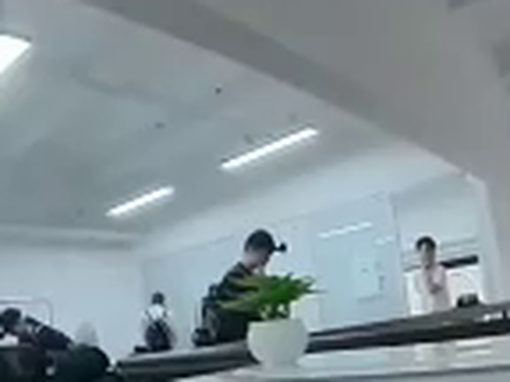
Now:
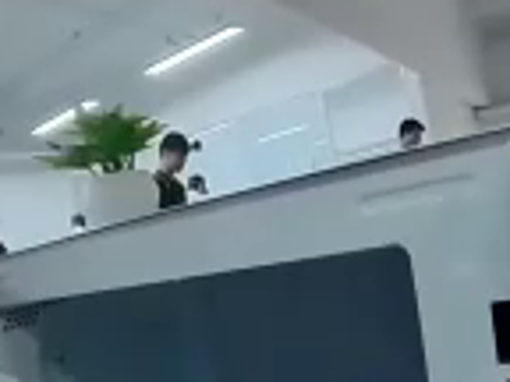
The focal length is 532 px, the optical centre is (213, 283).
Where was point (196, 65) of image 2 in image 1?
[271, 162]
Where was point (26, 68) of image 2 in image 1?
[109, 152]
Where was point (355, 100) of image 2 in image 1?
[422, 203]
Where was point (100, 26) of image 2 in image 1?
[184, 120]
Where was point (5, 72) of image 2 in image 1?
[91, 155]
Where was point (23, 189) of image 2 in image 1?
[95, 265]
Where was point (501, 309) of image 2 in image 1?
out of view
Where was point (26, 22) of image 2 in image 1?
[116, 112]
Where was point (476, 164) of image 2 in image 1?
out of view
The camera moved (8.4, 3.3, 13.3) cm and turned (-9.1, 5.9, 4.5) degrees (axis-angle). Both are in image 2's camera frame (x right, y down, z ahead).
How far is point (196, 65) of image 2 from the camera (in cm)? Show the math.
Match in image 1: (271, 162)
Lens distortion: too large to triangulate
Depth: about 502.2 cm
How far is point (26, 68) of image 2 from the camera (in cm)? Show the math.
Match in image 1: (109, 152)
Lens distortion: too large to triangulate
Depth: about 482.6 cm
